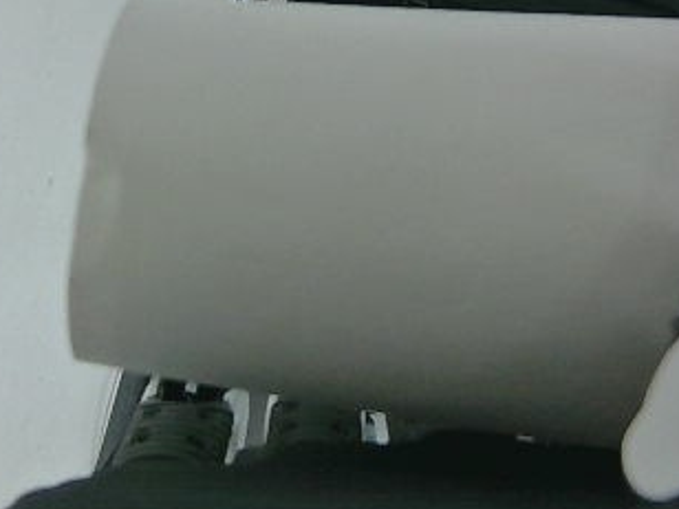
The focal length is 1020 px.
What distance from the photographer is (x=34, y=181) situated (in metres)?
0.345

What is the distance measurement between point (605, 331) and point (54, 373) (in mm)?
371

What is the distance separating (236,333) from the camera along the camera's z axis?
0.120 metres

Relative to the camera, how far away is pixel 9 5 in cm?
28.0

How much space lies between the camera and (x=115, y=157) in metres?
0.117

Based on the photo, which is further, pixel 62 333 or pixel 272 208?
pixel 62 333

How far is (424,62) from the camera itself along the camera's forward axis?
0.116 m

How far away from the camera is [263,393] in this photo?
0.131 meters

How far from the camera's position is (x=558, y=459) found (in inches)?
4.89

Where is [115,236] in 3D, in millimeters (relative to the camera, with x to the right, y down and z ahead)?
(-26, -2, 117)

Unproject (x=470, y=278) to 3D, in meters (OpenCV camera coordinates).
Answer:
(0.014, 0.003, 0.112)

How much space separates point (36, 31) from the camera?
0.305 meters

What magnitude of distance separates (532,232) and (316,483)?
35 mm

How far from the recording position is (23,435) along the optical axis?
1.405 ft

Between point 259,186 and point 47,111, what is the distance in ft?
0.791

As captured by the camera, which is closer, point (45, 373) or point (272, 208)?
point (272, 208)

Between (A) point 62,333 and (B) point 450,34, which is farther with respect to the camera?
(A) point 62,333

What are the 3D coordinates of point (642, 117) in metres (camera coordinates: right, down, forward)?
(0.033, -0.015, 0.111)

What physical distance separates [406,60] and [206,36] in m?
0.025

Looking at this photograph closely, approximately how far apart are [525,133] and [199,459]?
0.060m

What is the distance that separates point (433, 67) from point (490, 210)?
0.060ft
